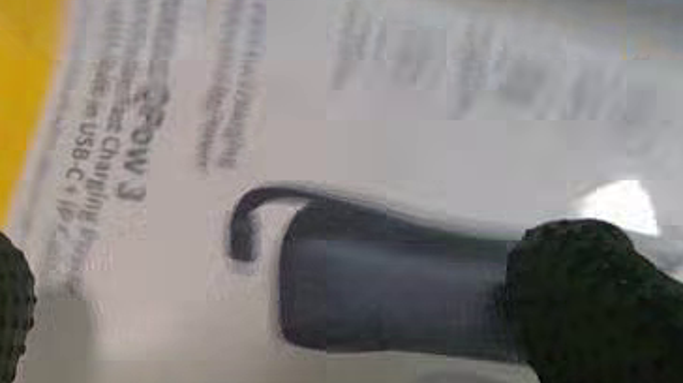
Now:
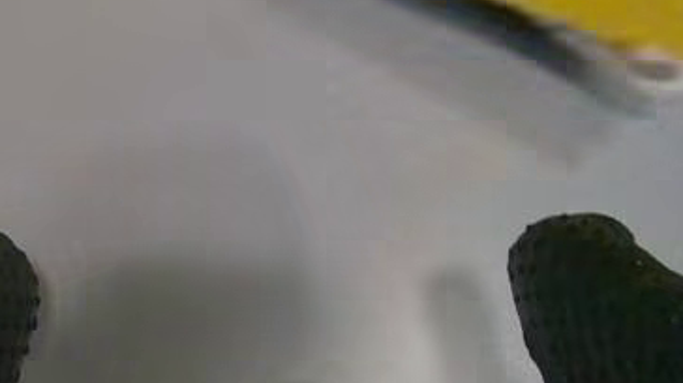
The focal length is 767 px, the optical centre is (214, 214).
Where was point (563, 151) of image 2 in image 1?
out of view
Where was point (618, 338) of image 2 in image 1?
on the gripper
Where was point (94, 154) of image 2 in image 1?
out of view
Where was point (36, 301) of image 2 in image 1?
on the gripper
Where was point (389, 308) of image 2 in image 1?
out of view
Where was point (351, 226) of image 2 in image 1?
out of view
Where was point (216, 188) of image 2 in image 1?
out of view
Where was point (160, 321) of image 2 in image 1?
out of view
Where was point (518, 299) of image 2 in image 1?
on the gripper
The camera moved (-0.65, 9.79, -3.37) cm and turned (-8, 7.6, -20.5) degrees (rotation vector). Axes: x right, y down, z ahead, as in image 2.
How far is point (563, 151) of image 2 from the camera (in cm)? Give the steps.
Match in image 1: out of view, so can't triangulate
Depth: about 18.0 cm
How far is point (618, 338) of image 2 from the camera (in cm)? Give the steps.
Match in image 1: it moves with the camera, so can't triangulate
Depth: about 7.6 cm
